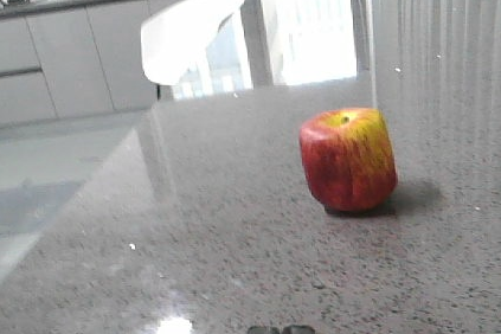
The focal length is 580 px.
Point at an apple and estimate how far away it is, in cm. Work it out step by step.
Pixel: (347, 153)
Opposite edges: (338, 110), (357, 210)
Size in the image = √((357 - 338)² + (210 - 110)²) = 102 px
Real size ≈ 7.4 cm
Depth = focal length · real size / size in the image = 580 · 7.4 / 102 = 42.1 cm
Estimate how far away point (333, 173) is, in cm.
39.5
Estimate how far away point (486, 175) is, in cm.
44.1
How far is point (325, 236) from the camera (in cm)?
39.1
